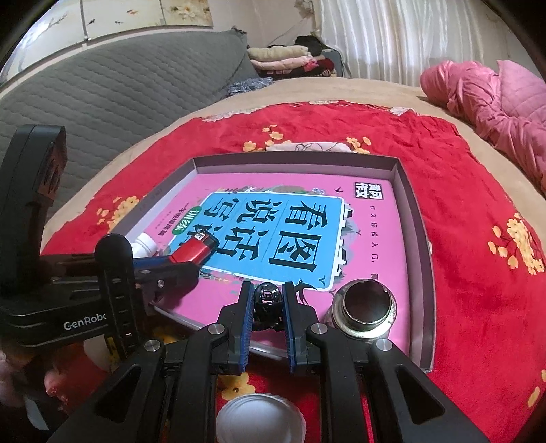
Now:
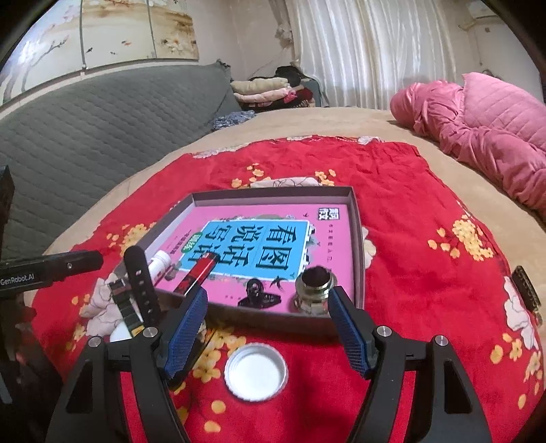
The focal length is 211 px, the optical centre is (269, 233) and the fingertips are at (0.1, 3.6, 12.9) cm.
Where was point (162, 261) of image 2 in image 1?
[144, 248]
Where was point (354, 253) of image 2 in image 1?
[409, 252]
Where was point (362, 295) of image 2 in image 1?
[427, 327]
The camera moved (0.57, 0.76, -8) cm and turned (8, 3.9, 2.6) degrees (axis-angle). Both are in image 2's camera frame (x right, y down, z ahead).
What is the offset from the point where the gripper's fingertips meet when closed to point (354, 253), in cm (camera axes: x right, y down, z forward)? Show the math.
Same point in image 1: (409, 252)
Lens distortion: too large to triangulate
Estimated depth ~ 22.3 cm
Right of the camera ~ 9.6 cm
Down from the camera ~ 2.3 cm
Offset = (right, down, depth) - fingertips = (9.6, 2.3, 22.3) - (0.1, 3.6, 12.9) = (9.5, -1.3, 9.4) cm
Between the fingers? no
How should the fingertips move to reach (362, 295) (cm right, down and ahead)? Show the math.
Same point in image 1: (427, 327)
Lens distortion: too large to triangulate
Estimated depth ~ 15.5 cm
Right of the camera ~ 7.6 cm
Down from the camera ~ 5.1 cm
Offset = (right, down, depth) - fingertips = (7.6, 5.1, 15.5) - (0.1, 3.6, 12.9) = (7.5, 1.5, 2.6) cm
Between the fingers? no
